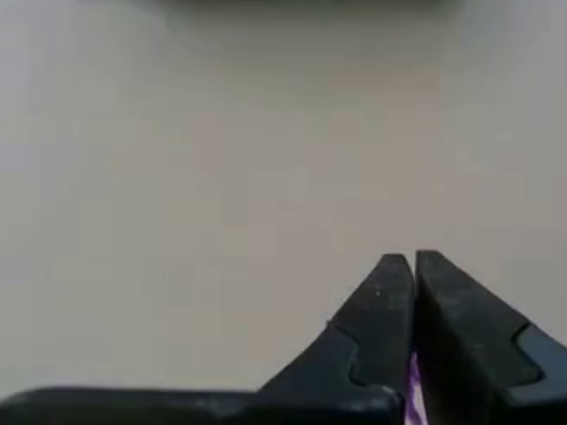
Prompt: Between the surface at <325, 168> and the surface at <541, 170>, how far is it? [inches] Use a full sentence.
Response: The surface at <541, 170> and the surface at <325, 168> are 3.3 inches apart.

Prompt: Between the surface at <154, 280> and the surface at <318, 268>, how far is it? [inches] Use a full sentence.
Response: The surface at <318, 268> and the surface at <154, 280> are 2.9 inches apart.

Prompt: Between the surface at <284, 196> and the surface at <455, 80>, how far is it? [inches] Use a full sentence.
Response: The surface at <455, 80> and the surface at <284, 196> are 3.3 inches apart.

